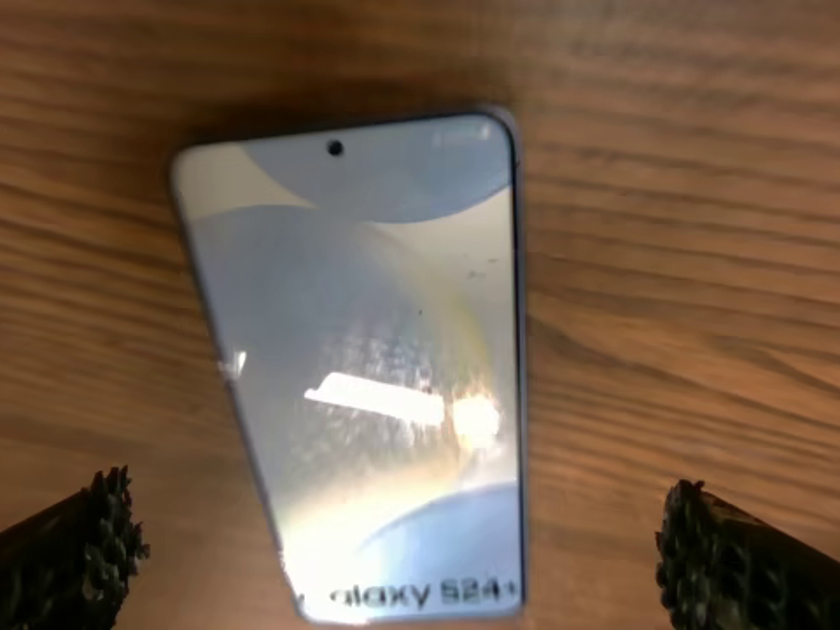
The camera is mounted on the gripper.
Is the gripper going to be short of the phone @ <350, 224> even after moving 6.2 cm in the direction it points?
[A] No [B] Yes
[A]

how do i move the hand so it points straight at the phone @ <350, 224>, left/right and up/down
[A] left: 1.0 cm / down: 3.7 cm [B] left: 1.0 cm / up: 3.7 cm
[B]

